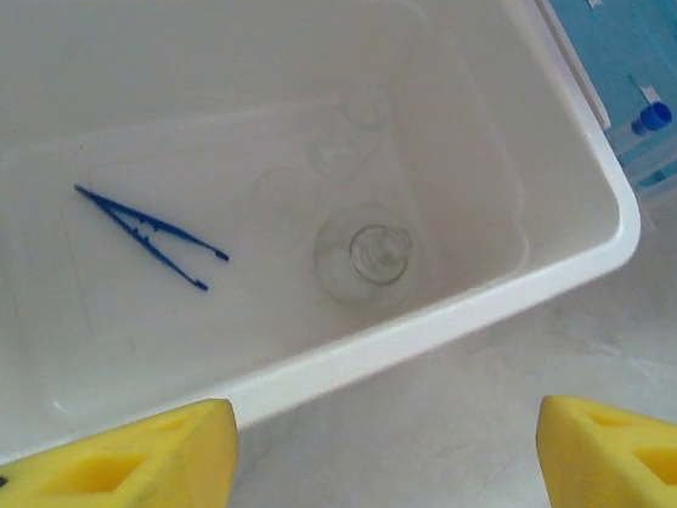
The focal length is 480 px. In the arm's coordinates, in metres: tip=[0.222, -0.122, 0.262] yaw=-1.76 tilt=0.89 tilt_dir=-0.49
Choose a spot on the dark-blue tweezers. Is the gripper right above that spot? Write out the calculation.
Dark-blue tweezers: pixel (112, 208)
Going straight down, the gripper lands at: (255, 429)
Error right in the picture ≈ -0.107 m
Error up in the picture ≈ 0.139 m
Picture right, in the arm's axes = (cos(yaw), sin(yaw)) = (cos(-1.76), sin(-1.76)) = (-0.188, -0.982)
Picture up, in the arm's axes = (-sin(yaw), cos(yaw)) = (0.982, -0.188)
Move = error right · picture right + error up · picture up = -0.107 · (-0.188, -0.982) + 0.139 · (0.982, -0.188) = (0.157, 0.079) m
Target = tip + move = (0.222, -0.122) + (0.157, 0.079) = (0.379, -0.043) m
Distance to move = √(0.157² + 0.079²) = 0.176 m
Lined up (within 0.02 m)? 0.176 ≥ 0.02, so no
